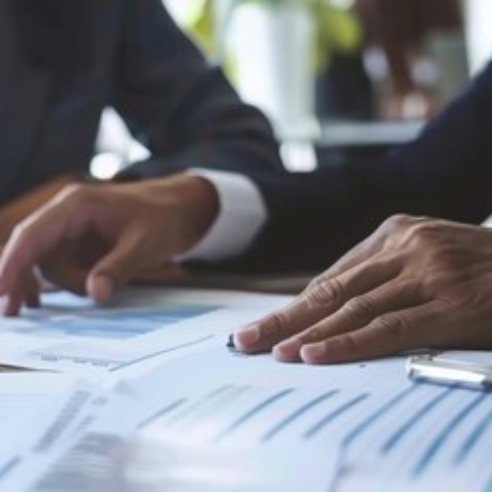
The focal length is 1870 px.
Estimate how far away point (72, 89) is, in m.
1.540
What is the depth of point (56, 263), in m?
1.193
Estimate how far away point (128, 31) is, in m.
1.560
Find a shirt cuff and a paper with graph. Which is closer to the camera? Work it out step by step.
Shirt cuff: pixel (230, 218), depth ≈ 125.9 cm
Paper with graph: pixel (52, 333), depth ≈ 104.3 cm
Depths: 104.3 < 125.9
Closer: paper with graph
